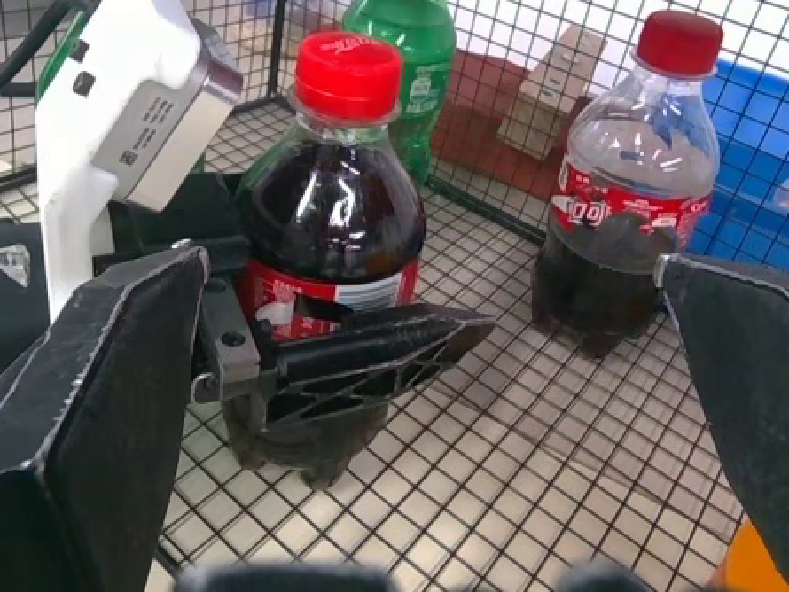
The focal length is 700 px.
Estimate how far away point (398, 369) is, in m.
0.203
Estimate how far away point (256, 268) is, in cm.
19.9
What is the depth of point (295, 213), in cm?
19.4
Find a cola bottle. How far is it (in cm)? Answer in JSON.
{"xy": [630, 199], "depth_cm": 28.6}
